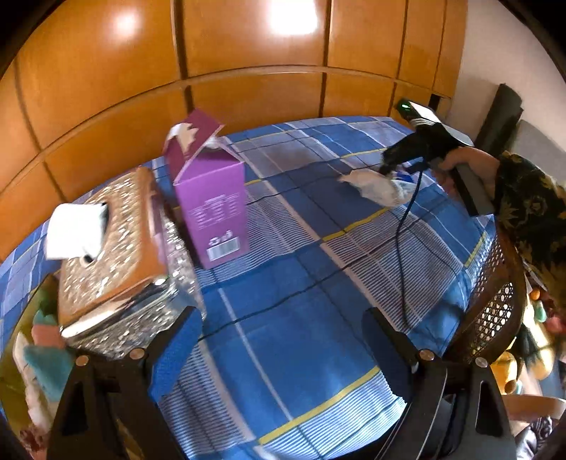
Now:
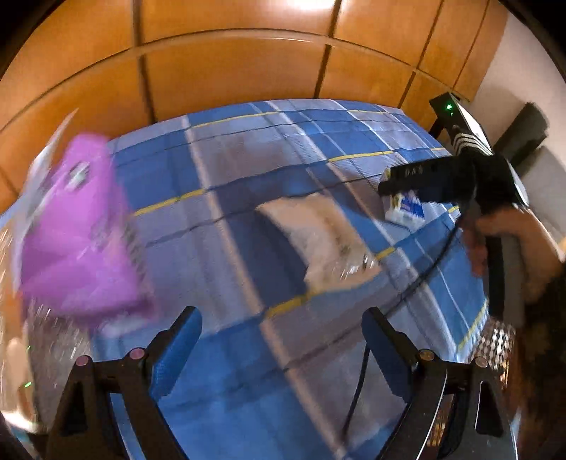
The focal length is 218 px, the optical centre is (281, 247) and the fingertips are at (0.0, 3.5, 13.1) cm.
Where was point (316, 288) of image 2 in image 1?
[351, 225]
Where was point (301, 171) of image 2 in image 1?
[324, 165]
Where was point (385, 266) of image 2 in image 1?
[394, 214]
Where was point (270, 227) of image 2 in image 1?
[312, 196]
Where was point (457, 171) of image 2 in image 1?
[417, 141]
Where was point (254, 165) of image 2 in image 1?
[290, 163]
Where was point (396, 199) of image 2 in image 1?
[391, 174]
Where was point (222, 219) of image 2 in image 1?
[278, 194]
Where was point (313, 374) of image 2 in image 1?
[360, 271]
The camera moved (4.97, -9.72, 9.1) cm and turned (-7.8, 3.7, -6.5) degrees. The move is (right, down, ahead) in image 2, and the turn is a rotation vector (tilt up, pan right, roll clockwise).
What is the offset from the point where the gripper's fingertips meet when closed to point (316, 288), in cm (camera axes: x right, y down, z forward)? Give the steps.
Same point in image 1: (351, 225)
Lens distortion: small
Corrected for the turn = (351, 225) rotated by (7.8, -3.7, 6.5) degrees = (341, 203)
Parallax in y = 203 - 288 = -85 px
Pixels from centre = 203 - 247 = -44 px
Depth = (focal length * move down - pixels from centre * move ahead) / parallax = (218 * (-9.72) - (-44) * 9.1) / (-85) = (-2118.96 - (-400.4)) / (-85) = -1718.56 / (-85) = 20.2 cm
Right of the camera = (x - centre x) * depth / focal length = (316 - 281) * 20.2 / 218 = 3.2 cm
Down from the camera = (y - centre y) * depth / focal length = (288 - 247) * 20.2 / 218 = 3.8 cm
Offset = (right, down, depth) - fingertips = (3.2, 3.8, 20.2) - (0.0, 3.5, 13.1) = (3.2, 0.3, 7.1) cm
If I closed now, would that point be between the fingertips? no
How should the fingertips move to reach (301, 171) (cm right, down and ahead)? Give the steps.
Same point in image 1: (324, 165)
Lens distortion: too large to triangulate
Depth ≈ 27.7 cm
Right of the camera ≈ 2.7 cm
Down from the camera ≈ -10.1 cm
Offset = (right, down, depth) - fingertips = (2.7, -10.1, 27.7) - (0.0, 3.5, 13.1) = (2.7, -13.6, 14.6) cm
If I closed now, would that point be between the fingertips? no
